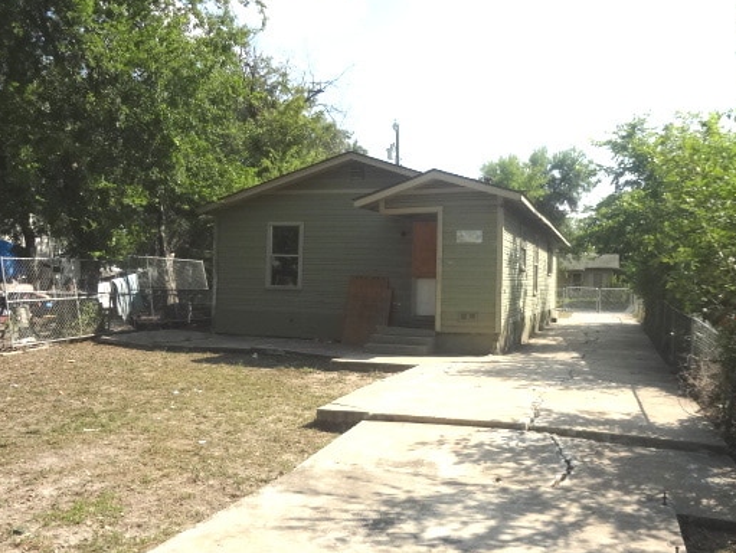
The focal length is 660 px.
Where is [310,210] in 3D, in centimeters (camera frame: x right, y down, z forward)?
(-134, -152, 1539)

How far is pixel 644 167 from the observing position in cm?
1812

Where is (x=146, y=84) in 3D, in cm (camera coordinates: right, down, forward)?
(-540, -469, 1626)

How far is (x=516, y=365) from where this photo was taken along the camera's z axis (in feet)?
37.2

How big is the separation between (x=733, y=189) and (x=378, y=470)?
4060 mm

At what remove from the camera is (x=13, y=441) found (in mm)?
6600

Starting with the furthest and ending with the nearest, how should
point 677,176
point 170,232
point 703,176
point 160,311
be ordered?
point 170,232
point 160,311
point 677,176
point 703,176

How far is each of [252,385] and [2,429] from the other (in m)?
3.62

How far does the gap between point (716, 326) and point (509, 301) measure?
742 cm

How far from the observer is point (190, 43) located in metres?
17.4

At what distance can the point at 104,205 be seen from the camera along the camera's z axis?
16.2 m

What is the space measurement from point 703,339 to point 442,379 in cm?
347

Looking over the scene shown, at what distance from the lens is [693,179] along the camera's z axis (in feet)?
28.6

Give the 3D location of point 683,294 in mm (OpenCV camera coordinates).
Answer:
(3778, 216, 7773)

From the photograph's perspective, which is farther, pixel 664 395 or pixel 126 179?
pixel 126 179

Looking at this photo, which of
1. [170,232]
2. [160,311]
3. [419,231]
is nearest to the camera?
[419,231]

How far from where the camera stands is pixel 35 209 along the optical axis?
1592 centimetres

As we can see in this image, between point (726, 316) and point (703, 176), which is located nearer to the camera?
point (726, 316)

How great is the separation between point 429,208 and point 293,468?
847cm

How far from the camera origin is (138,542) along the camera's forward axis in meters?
4.09

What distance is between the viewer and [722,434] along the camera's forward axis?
627 centimetres

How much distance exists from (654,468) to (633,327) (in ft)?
63.7

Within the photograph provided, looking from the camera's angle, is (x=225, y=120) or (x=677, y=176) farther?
(x=225, y=120)
